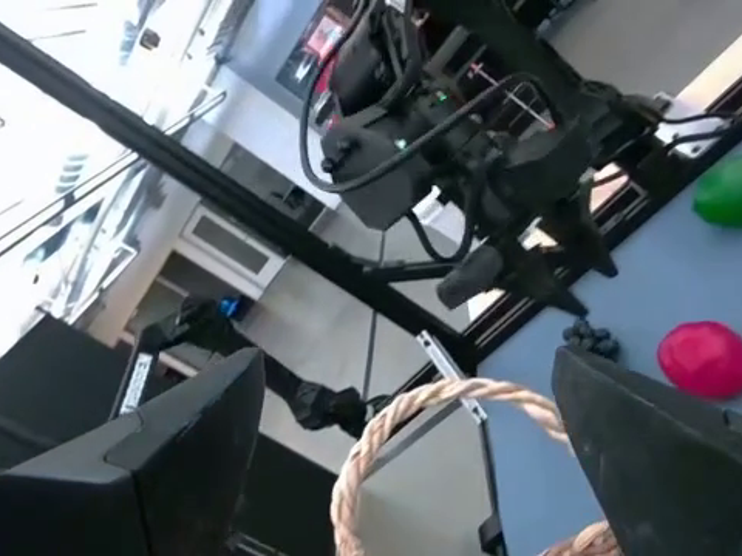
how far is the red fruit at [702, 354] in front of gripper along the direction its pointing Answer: 0.264 meters
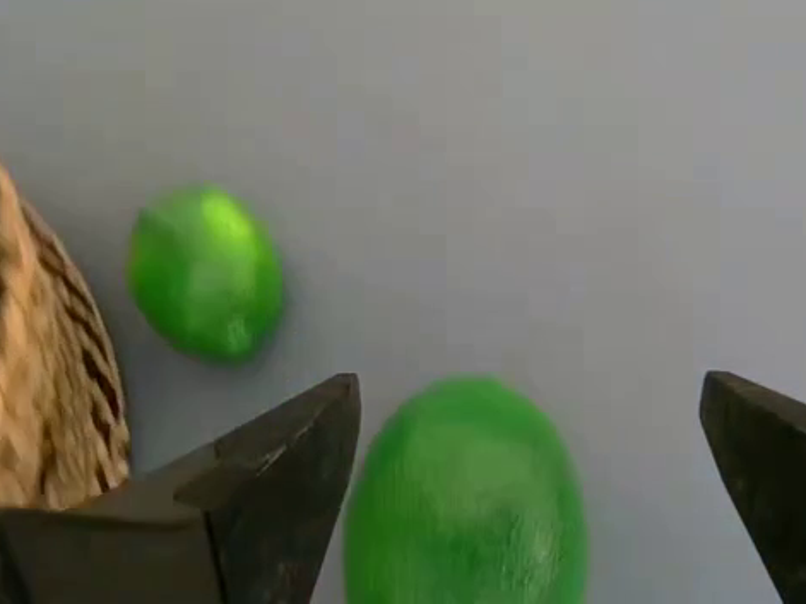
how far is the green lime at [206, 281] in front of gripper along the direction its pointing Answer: 0.077 meters
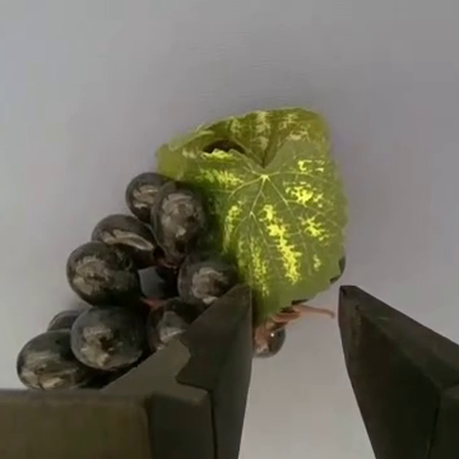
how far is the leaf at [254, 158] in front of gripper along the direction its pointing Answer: 0.013 meters
